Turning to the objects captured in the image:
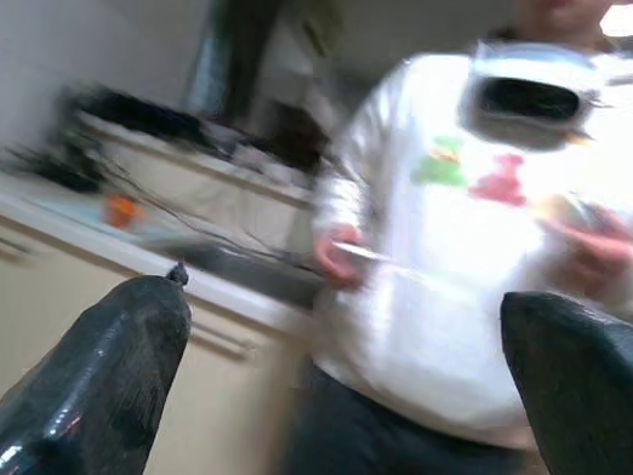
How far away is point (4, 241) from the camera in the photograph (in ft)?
3.69

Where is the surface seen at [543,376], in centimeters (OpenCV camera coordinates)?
(4.0, 2.4, 8.7)

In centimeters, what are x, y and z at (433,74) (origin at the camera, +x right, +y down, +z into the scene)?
(18.2, -25.4, 78.7)

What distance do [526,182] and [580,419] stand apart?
677 millimetres

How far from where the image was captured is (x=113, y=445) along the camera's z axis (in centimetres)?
6.7

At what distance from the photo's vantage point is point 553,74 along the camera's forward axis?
2.310 feet

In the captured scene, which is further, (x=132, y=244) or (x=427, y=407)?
(x=132, y=244)

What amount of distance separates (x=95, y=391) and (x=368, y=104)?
81.8 centimetres

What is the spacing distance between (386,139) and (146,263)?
573mm

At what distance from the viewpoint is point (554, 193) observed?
68.9 centimetres

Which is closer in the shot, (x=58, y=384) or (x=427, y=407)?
(x=58, y=384)

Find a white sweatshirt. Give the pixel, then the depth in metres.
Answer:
[475,239], 0.695 metres

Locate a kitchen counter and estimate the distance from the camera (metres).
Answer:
(87, 222), 1.190 metres

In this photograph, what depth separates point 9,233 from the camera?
1.12 m

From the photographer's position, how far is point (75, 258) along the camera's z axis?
1.08 m

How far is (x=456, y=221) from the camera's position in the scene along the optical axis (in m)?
0.71

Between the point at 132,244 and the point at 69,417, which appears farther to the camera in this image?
the point at 132,244

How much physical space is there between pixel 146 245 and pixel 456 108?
2.545 feet

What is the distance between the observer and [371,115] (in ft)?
2.69
